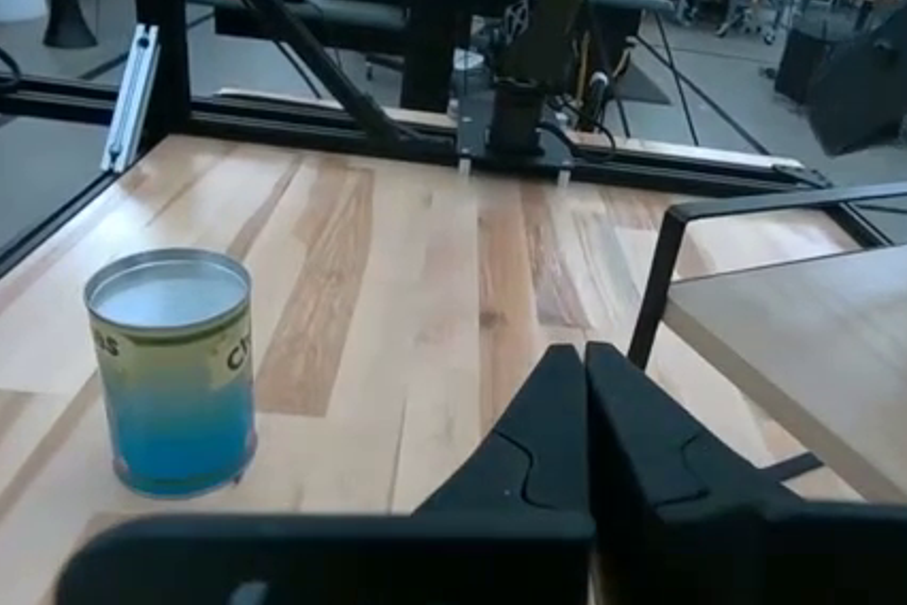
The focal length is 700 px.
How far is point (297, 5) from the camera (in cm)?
111.2
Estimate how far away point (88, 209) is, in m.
0.55
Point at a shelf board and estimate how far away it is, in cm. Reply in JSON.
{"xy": [903, 380], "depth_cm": 23.2}
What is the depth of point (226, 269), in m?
0.33
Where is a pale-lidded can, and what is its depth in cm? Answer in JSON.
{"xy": [169, 312], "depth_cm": 28.7}
